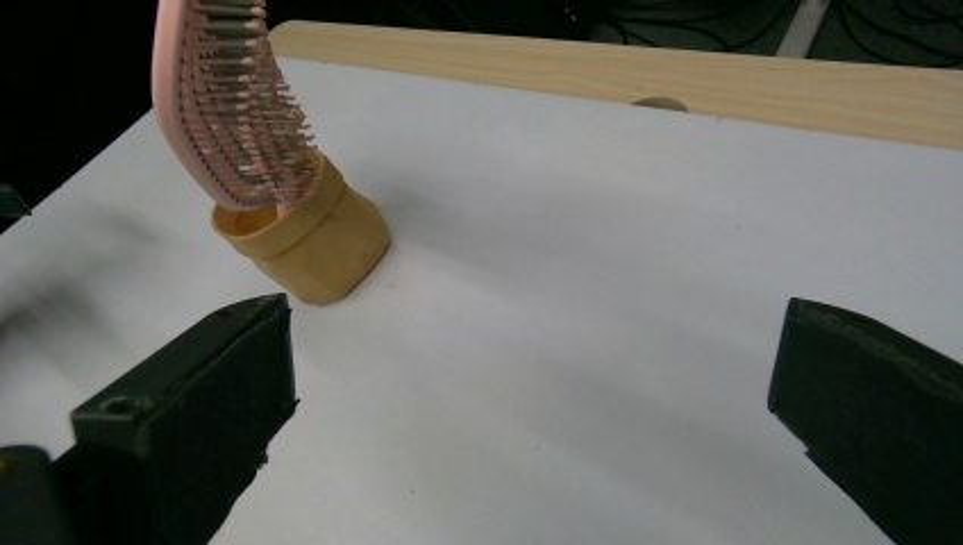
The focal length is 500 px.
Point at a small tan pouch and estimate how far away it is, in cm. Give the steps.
Pixel: (307, 239)
Opposite edges: (261, 270), (346, 185)
Apparent size = sqrt((346 - 261)^2 + (270 - 185)^2) = 120 px
Physical size: about 7.2 cm
Distance from the camera = focal length * physical size / apparent size = 500 * 7.2 / 120 = 30.0 cm
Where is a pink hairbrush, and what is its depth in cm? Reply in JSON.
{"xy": [228, 103], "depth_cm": 17.9}
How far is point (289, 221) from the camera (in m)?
0.27
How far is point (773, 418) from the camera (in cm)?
21.2
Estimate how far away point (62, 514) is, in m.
0.05
